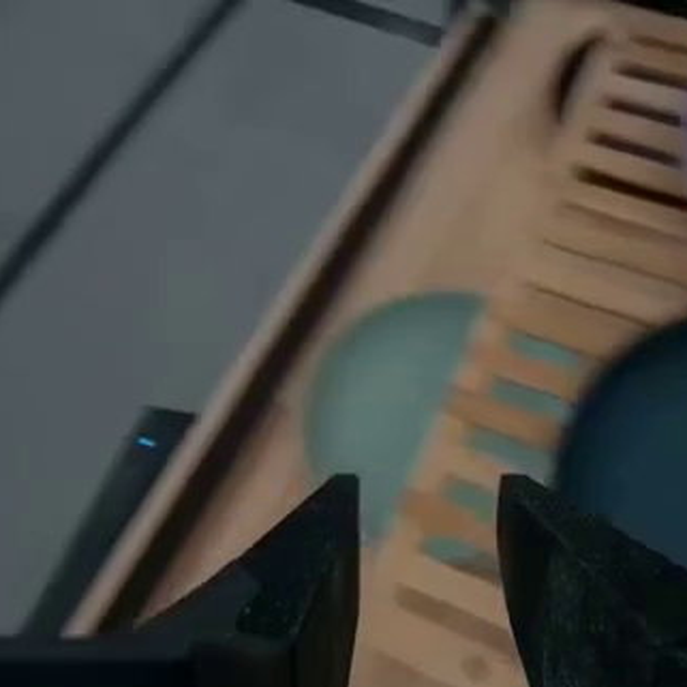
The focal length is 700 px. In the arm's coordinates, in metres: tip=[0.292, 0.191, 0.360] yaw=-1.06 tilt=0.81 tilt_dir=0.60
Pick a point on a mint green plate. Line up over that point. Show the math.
Mint green plate: at (405, 397)
Spot straight below the gripper: (452, 651)
Gap right in the image ~ -0.026 m
Gap up in the image ~ 0.187 m
Image right, in the arm's axes = (cos(yaw), sin(yaw)) = (cos(-1.06), sin(-1.06)) = (0.489, -0.872)
Image up, in the arm's axes = (-sin(yaw), cos(yaw)) = (0.872, 0.489)
Move = gap right * image right + gap up * image up = -0.026 * (0.489, -0.872) + 0.187 * (0.872, 0.489) = (0.150, 0.114) m
Target = tip + move = (0.292, 0.191) + (0.150, 0.114) = (0.442, 0.305) m
Distance to move = sqrt(0.150**2 + 0.114**2) = 0.188 m
Lined up already (within 0.02 m)? 0.188 >= 0.02, so no
